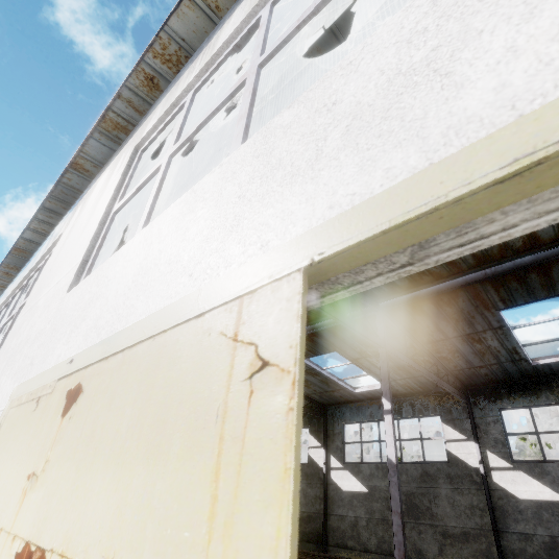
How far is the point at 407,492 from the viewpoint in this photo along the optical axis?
47.8ft

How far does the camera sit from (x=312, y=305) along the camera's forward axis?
1062 mm

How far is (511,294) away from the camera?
9.29 m

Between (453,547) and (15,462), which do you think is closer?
(15,462)

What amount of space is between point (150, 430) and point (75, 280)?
273 cm

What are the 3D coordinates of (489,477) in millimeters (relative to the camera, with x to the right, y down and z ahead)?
(8530, 8010, 12744)

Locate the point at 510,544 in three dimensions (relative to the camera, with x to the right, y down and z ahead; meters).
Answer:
(8.52, 9.77, 11.43)

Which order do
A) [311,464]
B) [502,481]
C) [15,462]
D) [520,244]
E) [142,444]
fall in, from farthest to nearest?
1. [311,464]
2. [502,481]
3. [520,244]
4. [15,462]
5. [142,444]

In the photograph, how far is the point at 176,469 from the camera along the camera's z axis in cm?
82

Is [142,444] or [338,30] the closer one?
[142,444]

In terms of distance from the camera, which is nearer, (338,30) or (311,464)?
(338,30)

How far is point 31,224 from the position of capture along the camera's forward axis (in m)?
7.21

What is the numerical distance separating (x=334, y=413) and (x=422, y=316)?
1075cm

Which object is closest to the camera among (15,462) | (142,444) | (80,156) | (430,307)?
(142,444)

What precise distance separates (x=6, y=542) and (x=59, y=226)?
6.29 m

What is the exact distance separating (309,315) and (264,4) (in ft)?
30.6

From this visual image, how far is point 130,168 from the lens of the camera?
13.5ft

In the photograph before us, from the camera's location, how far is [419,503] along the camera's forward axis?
1405cm

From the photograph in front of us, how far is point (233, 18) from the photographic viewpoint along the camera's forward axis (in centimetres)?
341

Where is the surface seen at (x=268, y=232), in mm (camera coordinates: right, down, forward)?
(-33, -153, 1102)

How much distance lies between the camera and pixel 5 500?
1.63m

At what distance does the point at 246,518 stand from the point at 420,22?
1.39 metres

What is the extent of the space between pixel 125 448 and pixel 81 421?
49cm
